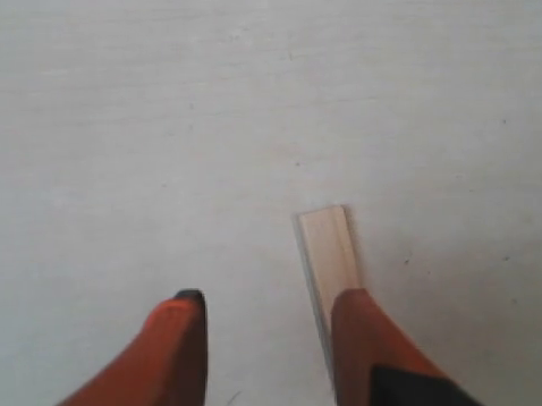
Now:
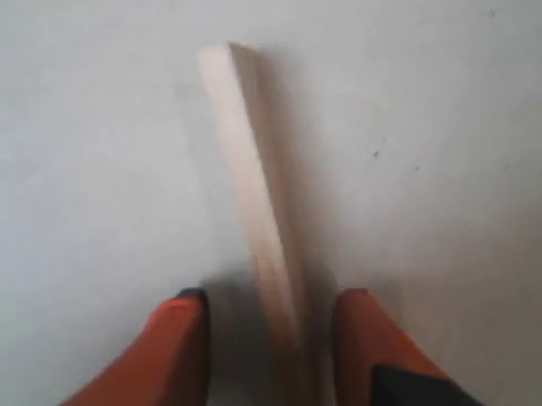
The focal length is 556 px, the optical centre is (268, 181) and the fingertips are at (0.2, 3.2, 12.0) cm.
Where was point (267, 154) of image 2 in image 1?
[349, 255]
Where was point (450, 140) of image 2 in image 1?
[446, 257]
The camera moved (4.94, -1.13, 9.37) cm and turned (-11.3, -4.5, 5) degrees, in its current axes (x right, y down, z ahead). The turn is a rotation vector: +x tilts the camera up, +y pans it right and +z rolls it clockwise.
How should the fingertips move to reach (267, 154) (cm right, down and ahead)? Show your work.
Match in image 1: (349, 255)
Lens distortion: small
Corrected for the turn = (349, 255) rotated by (11.3, 4.5, -5) degrees = (395, 136)
Shift in x = 395 - 267 = 128 px
Pixels from centre = 395 - 268 = 127 px
Depth = (focal length * move right - pixels from centre * move ahead) / shift = (556 * 4.94 - 127 * 9.37) / 128 = (2746.64 - 1189.99) / 128 = 1556.65 / 128 = 12.2 cm
Right of the camera = (x - centre x) * depth / focal length = (267 - 268) * 12.2 / 556 = 0.0 cm
Down from the camera = (y - centre y) * depth / focal length = (154 - 181) * 12.2 / 556 = -0.6 cm
Offset = (right, down, depth) - fingertips = (0.0, -0.6, 12.2) - (0.2, 3.2, 12.0) = (-0.2, -3.8, 0.2) cm
Between the fingers? no
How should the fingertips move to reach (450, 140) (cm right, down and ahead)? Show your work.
Match in image 1: (446, 257)
Lens distortion: small
Corrected for the turn = (446, 257) rotated by (11.3, 4.5, -5) degrees = (496, 129)
Shift in x = 496 - 450 = 46 px
Pixels from centre = 496 - 268 = 228 px
Depth = (focal length * move right - pixels from centre * move ahead) / shift = (556 * 4.94 - 228 * 9.37) / 46 = (2746.64 - 2136.36) / 46 = 610.28 / 46 = 13.3 cm
Right of the camera = (x - centre x) * depth / focal length = (450 - 268) * 13.3 / 556 = 4.4 cm
Down from the camera = (y - centre y) * depth / focal length = (140 - 181) * 13.3 / 556 = -1.0 cm
Offset = (right, down, depth) - fingertips = (4.4, -1.0, 13.3) - (0.2, 3.2, 12.0) = (4.2, -4.2, 1.3) cm
Between the fingers? no
